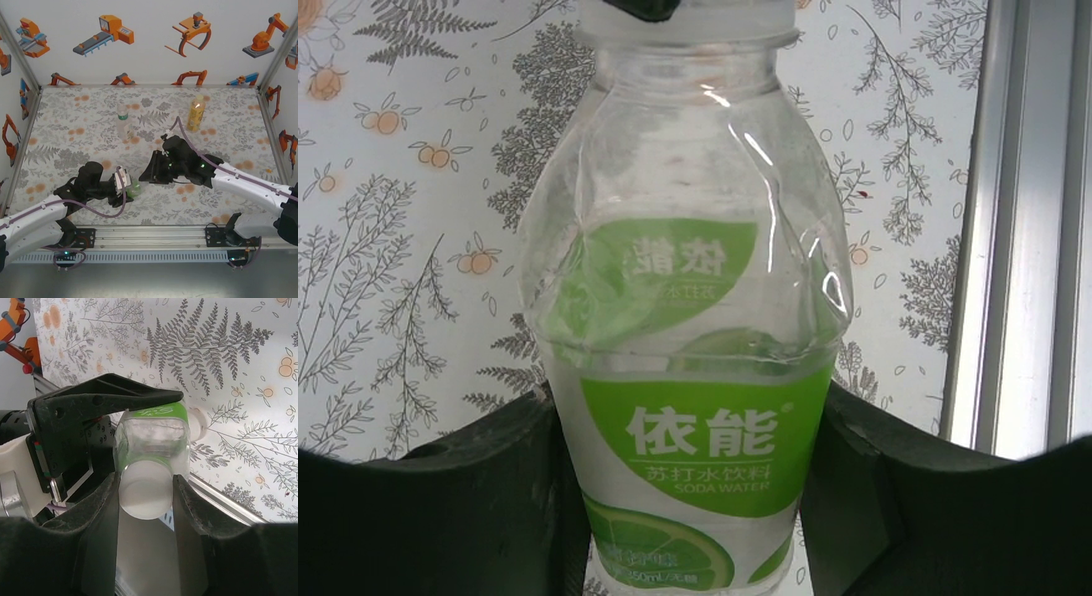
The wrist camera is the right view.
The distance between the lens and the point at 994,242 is 0.221 m.
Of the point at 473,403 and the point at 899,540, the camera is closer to the point at 899,540.
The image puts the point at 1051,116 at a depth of 0.232 m.
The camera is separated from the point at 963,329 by 0.213 m.
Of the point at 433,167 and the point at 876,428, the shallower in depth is the point at 876,428.
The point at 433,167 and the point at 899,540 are 0.257 m apart.
